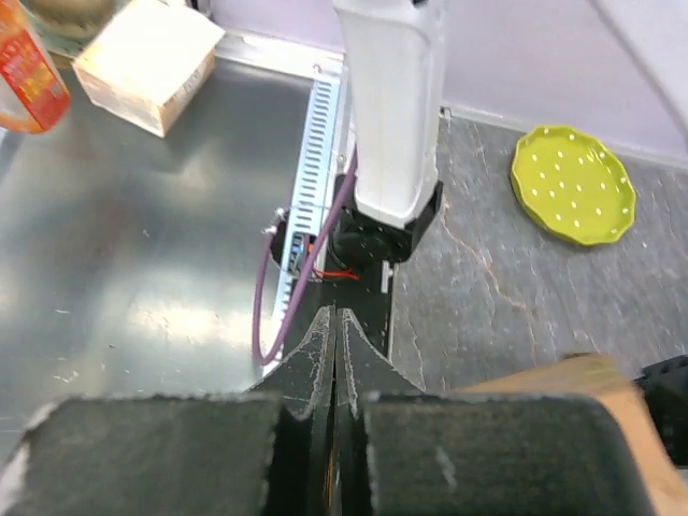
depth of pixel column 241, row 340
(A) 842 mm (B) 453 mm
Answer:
B
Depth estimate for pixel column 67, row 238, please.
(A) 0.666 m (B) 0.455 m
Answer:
B
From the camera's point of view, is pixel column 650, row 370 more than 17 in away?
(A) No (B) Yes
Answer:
A
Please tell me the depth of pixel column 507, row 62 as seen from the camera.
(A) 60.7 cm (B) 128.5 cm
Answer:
A
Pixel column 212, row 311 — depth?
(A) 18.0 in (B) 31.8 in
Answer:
A
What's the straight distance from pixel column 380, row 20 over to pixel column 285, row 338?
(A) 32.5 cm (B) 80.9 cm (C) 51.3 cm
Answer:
A
